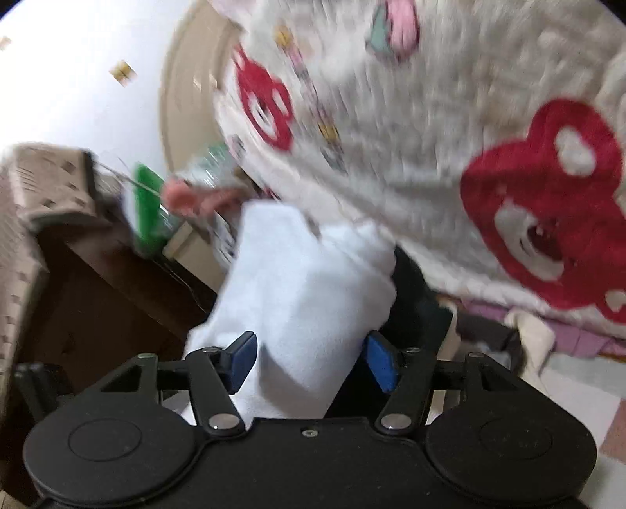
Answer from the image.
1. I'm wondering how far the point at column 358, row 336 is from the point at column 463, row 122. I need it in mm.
202 millimeters.
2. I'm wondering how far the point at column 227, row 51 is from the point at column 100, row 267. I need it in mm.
473 millimeters.
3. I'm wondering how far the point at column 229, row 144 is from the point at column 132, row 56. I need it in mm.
700 millimeters.
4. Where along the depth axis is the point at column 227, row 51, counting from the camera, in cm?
38.7 centimeters.
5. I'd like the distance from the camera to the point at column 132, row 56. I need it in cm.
71.9 centimeters.
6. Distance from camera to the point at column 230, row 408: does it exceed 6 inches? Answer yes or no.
No.
